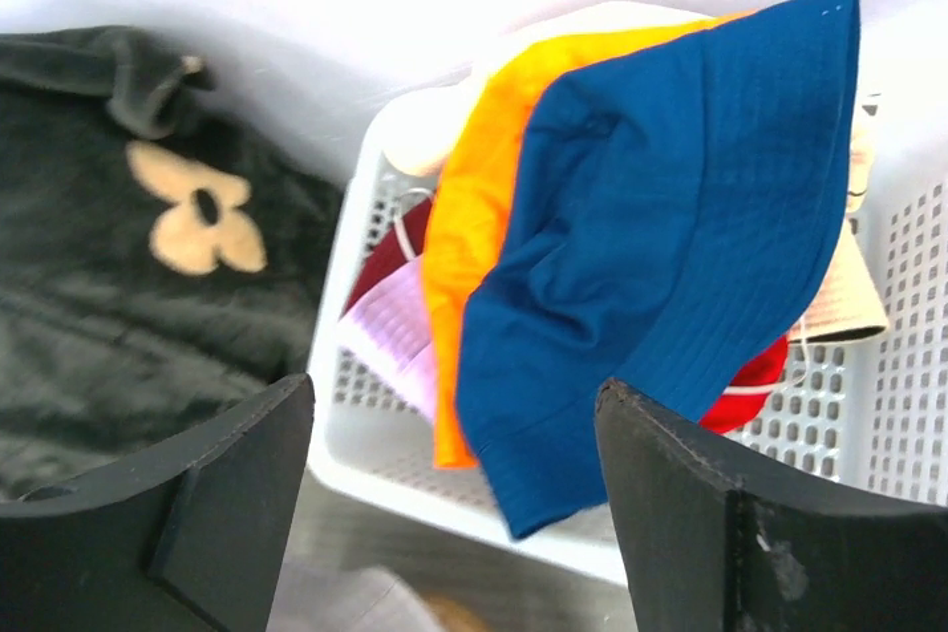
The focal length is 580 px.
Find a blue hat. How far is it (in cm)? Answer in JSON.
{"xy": [653, 279], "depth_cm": 27.7}
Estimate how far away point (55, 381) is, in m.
0.338
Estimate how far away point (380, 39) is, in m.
0.354
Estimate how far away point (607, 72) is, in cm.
24.5
